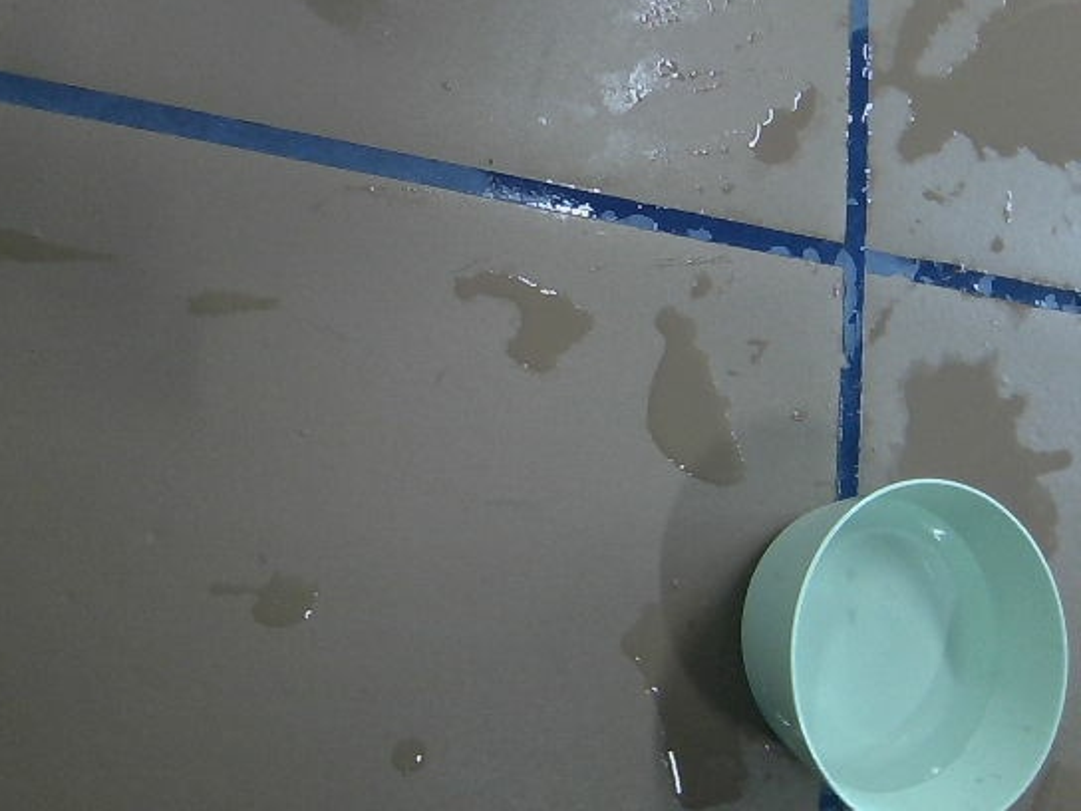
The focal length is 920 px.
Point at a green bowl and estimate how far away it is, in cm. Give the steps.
Pixel: (907, 641)
Edge pixels: (744, 645), (1066, 645)
Size in the image = 1066 - 744 = 322 px
Real size ≈ 12.1 cm
Distance from the camera = focal length * real size / size in the image = 920 * 12.1 / 322 = 34.6 cm
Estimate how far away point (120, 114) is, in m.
0.295
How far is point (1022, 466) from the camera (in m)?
0.391
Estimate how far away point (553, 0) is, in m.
0.347
